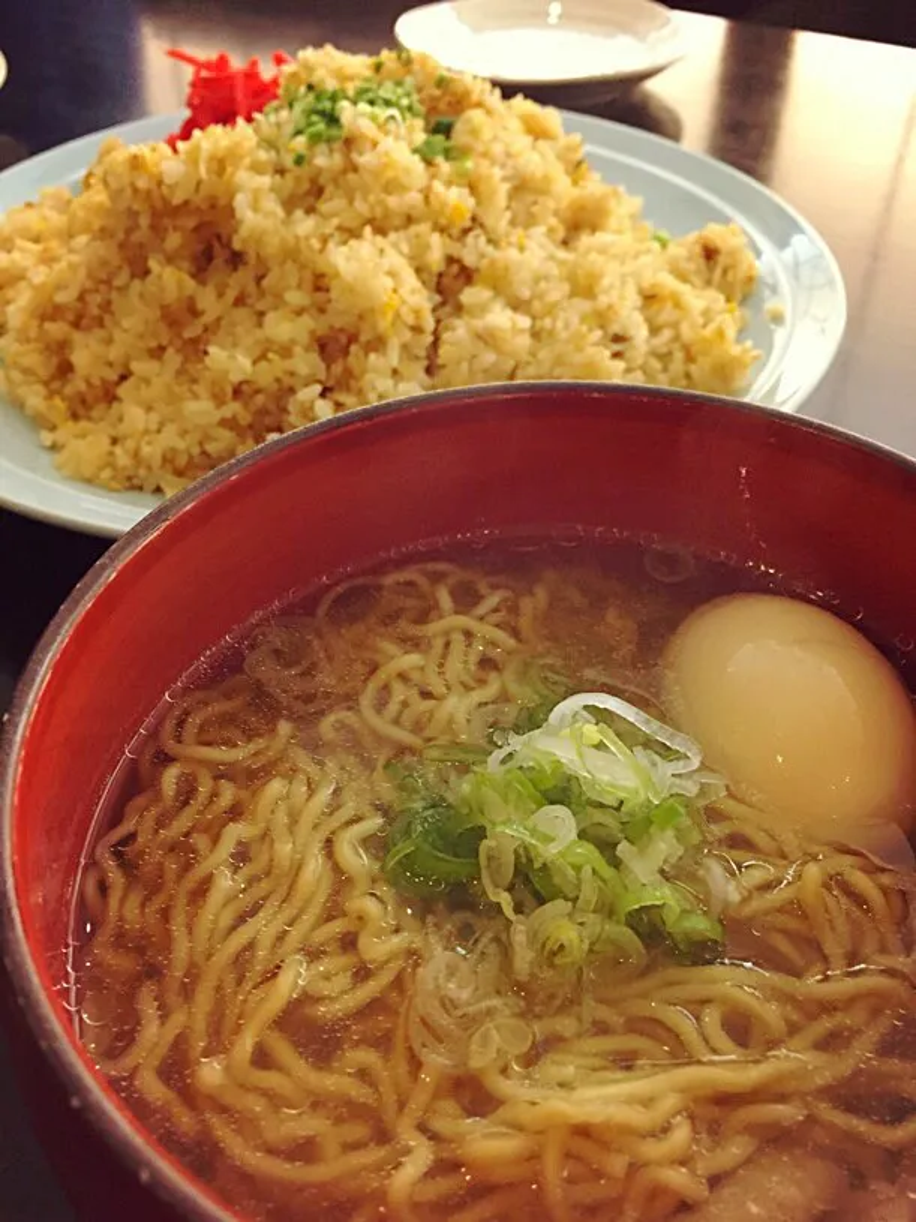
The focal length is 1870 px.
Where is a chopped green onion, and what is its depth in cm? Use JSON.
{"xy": [564, 834], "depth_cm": 30.9}
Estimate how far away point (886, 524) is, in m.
0.343
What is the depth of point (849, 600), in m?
0.365
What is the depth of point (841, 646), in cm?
35.8
